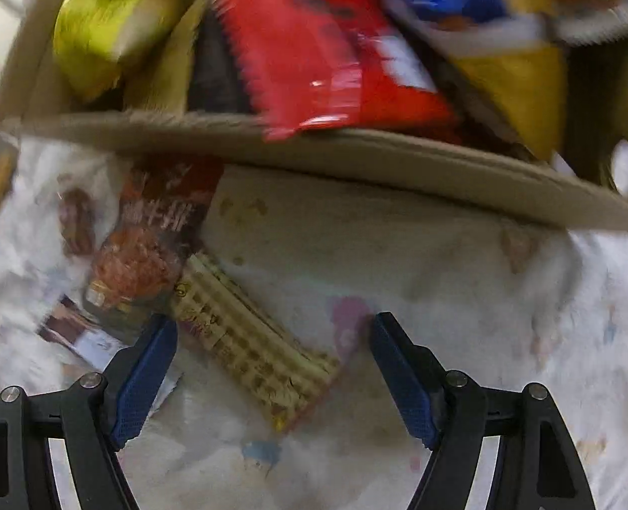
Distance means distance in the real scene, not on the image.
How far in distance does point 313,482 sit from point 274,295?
0.09 m

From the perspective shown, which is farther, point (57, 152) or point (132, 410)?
point (57, 152)

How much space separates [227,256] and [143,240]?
0.04 meters

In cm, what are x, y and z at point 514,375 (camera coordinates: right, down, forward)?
(8.4, 5.0, 10.1)

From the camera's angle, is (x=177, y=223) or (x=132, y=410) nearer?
(x=132, y=410)

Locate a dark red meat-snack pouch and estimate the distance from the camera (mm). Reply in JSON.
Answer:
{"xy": [150, 243], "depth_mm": 132}

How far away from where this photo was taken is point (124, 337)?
118 mm

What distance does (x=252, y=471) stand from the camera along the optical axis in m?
0.11

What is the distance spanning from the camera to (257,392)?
0.11 metres

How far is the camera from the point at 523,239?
111 millimetres

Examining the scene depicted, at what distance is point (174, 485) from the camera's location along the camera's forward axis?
0.361 feet

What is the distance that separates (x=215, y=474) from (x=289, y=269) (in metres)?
0.10

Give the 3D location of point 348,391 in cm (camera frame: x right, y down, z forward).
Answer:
(1.5, 5.4, 11.4)

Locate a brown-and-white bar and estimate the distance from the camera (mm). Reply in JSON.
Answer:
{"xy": [85, 337], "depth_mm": 118}

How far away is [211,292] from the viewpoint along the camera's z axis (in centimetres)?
12.2

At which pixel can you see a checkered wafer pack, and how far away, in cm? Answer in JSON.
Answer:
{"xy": [251, 347], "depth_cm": 11.5}

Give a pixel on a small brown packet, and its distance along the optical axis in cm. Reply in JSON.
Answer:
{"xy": [76, 221], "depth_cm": 13.7}

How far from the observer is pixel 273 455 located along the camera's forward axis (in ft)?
0.36

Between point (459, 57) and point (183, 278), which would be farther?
point (183, 278)

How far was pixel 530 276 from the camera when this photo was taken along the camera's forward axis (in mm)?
108

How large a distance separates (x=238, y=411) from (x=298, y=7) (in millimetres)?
139

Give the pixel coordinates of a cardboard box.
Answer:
(336, 154)
